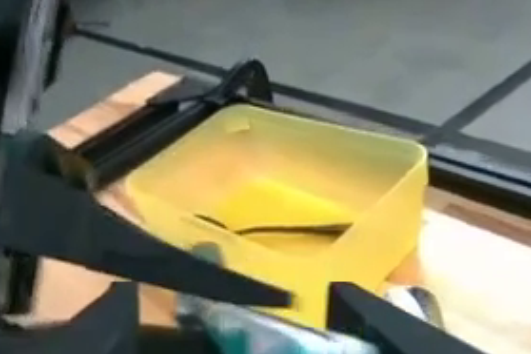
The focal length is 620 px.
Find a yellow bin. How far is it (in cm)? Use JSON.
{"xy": [278, 185], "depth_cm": 51.3}
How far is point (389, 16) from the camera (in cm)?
279.8
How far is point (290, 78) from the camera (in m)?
2.60
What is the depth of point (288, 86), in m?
2.54
